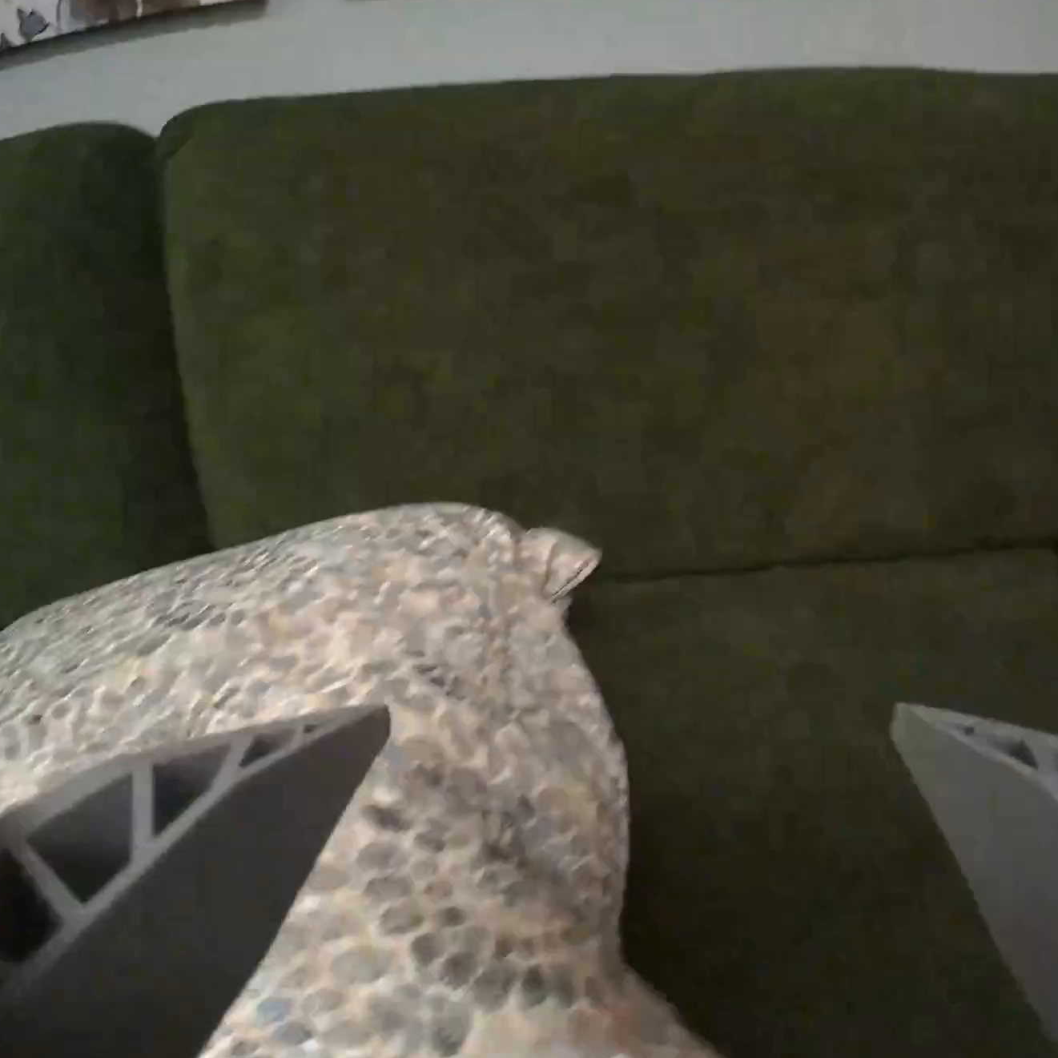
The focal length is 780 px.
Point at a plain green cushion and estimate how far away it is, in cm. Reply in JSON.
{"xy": [758, 317], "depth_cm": 64.8}
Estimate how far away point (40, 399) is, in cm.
60.2
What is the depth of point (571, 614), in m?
0.68
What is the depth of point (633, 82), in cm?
64.7
